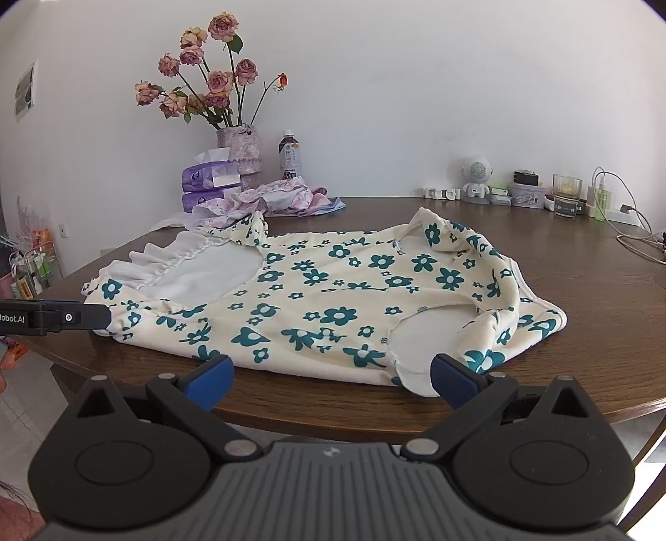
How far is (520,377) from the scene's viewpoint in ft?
0.594

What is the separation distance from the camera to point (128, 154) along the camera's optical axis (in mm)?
996

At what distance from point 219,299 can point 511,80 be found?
94.7 centimetres

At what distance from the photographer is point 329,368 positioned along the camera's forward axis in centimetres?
19.7

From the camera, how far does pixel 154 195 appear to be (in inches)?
41.27

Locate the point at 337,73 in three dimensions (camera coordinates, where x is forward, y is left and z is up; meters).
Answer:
(0.760, -0.013, 0.607)

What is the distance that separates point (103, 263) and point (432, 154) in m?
0.869

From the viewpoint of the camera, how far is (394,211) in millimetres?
679

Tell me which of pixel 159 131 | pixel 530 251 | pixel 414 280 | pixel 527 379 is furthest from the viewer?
pixel 159 131

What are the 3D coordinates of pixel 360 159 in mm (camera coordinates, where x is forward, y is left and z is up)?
(858, -80, 357)

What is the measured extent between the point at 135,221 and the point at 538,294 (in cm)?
138.0

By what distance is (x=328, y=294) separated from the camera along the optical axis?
0.308 meters

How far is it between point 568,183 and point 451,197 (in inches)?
13.42

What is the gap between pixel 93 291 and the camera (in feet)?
0.981

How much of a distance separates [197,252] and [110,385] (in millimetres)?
424

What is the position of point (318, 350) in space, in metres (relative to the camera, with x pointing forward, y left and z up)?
(0.217, 0.010, -0.049)

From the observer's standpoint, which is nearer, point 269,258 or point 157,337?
point 157,337

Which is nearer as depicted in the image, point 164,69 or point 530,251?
point 530,251

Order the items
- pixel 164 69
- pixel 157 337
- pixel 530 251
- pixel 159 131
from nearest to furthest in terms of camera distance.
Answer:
pixel 157 337, pixel 530 251, pixel 164 69, pixel 159 131

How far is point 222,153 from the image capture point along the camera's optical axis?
2.395ft

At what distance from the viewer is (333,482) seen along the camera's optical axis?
4.6cm

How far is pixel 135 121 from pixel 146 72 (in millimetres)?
208

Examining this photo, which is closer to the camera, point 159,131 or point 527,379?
point 527,379
